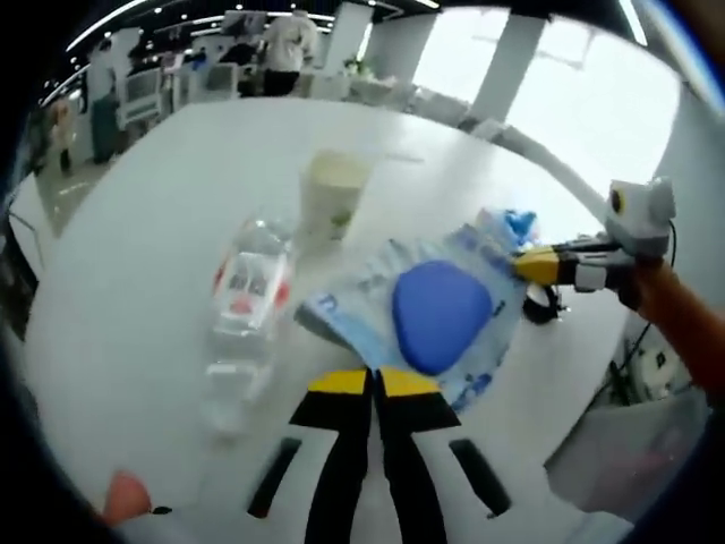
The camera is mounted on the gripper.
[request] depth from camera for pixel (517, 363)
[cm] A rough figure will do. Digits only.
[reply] 21
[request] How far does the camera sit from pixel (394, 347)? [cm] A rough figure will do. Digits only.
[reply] 13
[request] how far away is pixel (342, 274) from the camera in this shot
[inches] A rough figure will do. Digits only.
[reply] 9
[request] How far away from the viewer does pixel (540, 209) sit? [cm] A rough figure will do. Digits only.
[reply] 61
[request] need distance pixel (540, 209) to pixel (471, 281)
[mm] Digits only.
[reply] 646
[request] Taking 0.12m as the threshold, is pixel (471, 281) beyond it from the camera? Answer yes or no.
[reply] yes
